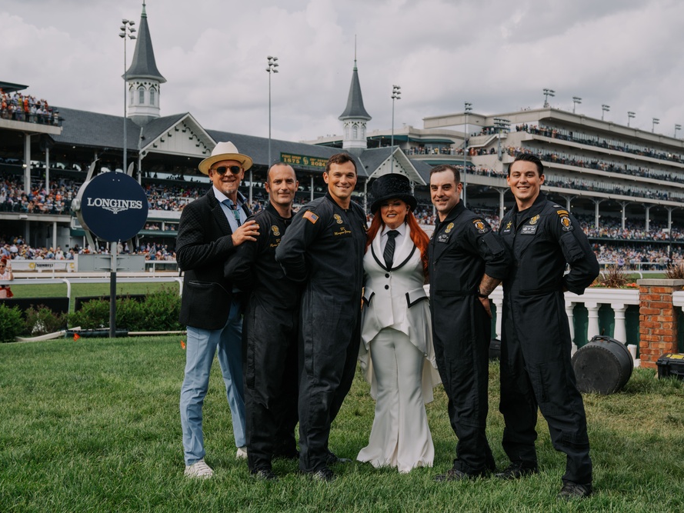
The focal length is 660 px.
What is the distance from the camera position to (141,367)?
27.5 feet

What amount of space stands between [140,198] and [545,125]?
6872 centimetres

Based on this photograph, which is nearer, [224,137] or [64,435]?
[64,435]

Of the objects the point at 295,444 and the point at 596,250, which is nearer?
the point at 295,444

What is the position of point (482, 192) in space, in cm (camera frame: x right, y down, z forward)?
(1424, -649, 6667)

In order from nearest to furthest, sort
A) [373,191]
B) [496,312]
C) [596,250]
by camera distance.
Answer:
1. [373,191]
2. [496,312]
3. [596,250]

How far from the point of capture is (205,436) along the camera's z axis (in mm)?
5361

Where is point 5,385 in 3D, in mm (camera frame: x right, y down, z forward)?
(-3620, 1389, 7121)

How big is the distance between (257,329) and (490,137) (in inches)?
2816

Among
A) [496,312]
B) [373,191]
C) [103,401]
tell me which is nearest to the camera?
[373,191]

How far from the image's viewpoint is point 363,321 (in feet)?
15.5

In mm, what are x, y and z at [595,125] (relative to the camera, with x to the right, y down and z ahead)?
(29377, -15176, 75888)

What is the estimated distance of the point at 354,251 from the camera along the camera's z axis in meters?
4.51

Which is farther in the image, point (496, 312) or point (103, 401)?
point (496, 312)

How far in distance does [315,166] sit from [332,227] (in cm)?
4350

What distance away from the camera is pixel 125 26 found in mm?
36430

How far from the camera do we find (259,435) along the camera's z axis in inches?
172

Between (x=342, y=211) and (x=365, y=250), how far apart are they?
0.34 metres

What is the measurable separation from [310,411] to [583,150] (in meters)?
76.6

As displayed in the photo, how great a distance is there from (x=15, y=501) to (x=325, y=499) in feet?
5.75

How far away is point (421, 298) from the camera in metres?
4.70

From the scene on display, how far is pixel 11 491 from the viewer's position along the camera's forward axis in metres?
3.88

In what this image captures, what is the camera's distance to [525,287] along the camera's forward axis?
13.4 ft
